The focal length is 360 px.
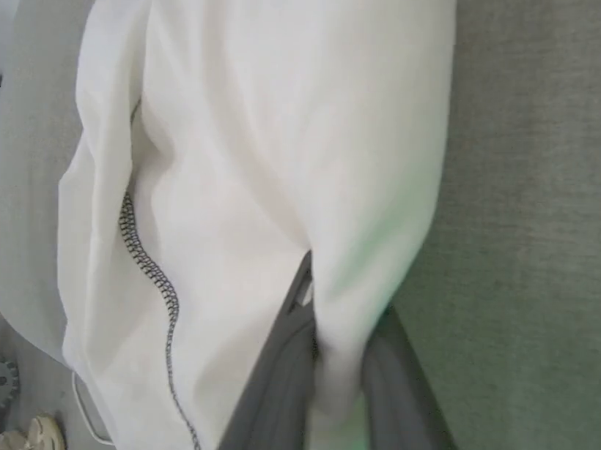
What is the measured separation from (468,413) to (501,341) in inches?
1.00

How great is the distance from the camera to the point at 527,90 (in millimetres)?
96

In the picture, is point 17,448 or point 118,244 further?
point 17,448

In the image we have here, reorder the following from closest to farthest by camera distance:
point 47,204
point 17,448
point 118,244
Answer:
point 118,244, point 47,204, point 17,448

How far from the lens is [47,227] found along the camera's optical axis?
0.301 meters

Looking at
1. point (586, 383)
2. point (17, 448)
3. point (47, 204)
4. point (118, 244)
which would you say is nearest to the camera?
point (586, 383)

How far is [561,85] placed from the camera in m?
0.091

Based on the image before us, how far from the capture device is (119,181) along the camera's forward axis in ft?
0.533

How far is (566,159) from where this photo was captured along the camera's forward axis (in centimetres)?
9.0

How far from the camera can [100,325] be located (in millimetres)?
168

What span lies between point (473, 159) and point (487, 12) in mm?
47

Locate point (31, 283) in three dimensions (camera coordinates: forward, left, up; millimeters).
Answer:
(319, 222, -48)

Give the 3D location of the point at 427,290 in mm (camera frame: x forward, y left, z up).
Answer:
(114, -41, -21)

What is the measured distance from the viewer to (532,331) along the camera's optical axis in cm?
9.6

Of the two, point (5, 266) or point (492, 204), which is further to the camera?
point (5, 266)

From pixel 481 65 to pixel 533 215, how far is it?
0.160 feet

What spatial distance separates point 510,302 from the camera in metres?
0.099

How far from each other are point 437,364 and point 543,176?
6.6 cm

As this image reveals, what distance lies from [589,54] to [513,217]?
4.9cm

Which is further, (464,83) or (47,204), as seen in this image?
(47,204)

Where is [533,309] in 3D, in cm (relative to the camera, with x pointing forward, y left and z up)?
(9.5, -6.5, -2.4)

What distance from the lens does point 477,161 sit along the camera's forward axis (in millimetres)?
104
